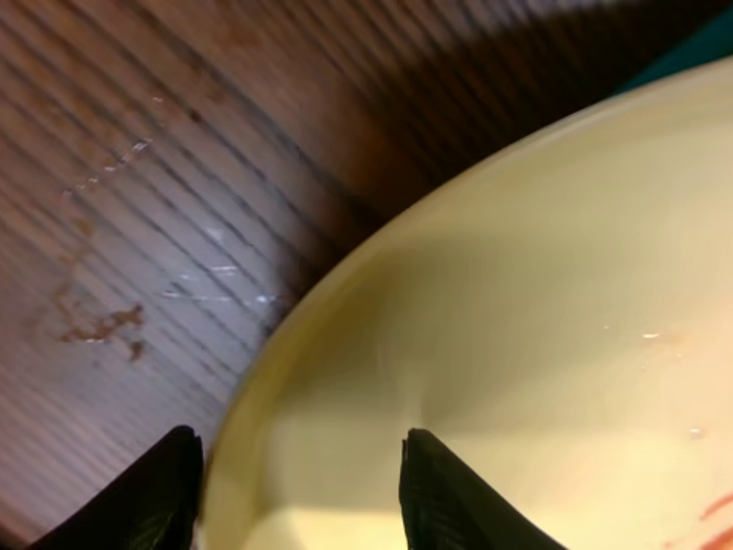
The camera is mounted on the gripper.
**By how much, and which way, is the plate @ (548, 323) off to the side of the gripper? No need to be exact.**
Right 5 centimeters.

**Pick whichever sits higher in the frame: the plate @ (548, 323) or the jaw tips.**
The plate @ (548, 323).

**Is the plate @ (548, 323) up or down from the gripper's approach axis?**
Up.

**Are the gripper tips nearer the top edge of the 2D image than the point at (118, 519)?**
Yes.

